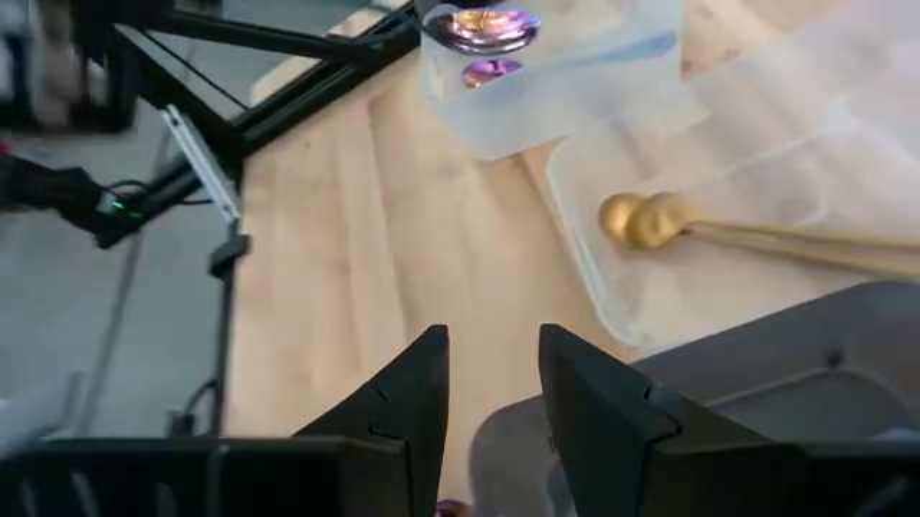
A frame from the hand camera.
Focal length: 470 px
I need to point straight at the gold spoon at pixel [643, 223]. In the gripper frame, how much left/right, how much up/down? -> Shift 111 mm right and 28 mm down.
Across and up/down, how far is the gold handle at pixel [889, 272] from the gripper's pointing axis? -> Move 219 mm right and 36 mm down.
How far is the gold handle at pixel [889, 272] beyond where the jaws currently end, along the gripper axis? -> About 132 mm, forward only.
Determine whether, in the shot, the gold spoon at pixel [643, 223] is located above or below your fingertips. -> In the shot, the gold spoon at pixel [643, 223] is above the fingertips.
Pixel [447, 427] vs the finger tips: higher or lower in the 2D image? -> Pixel [447, 427] is lower in the 2D image.
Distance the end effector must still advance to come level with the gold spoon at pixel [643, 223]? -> 197 mm from the fingertips.
